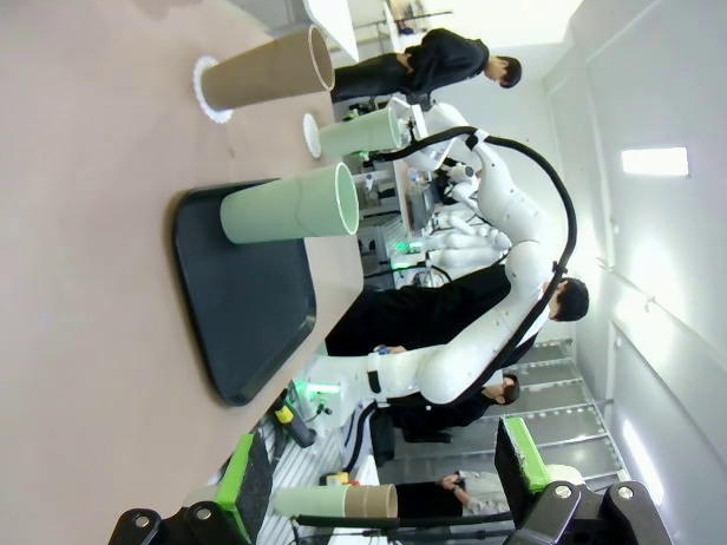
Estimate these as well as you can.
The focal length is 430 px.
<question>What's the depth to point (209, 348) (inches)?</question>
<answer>Maybe 18.2 in.</answer>
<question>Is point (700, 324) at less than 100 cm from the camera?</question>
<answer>No.</answer>
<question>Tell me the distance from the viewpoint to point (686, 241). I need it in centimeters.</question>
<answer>230.3 cm, roughly.</answer>
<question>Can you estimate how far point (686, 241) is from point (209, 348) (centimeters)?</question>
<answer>I'd say 298.6 cm.</answer>
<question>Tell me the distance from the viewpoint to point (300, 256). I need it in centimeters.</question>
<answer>The camera is 75.0 cm from point (300, 256).</answer>
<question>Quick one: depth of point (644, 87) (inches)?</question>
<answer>97.5 in.</answer>
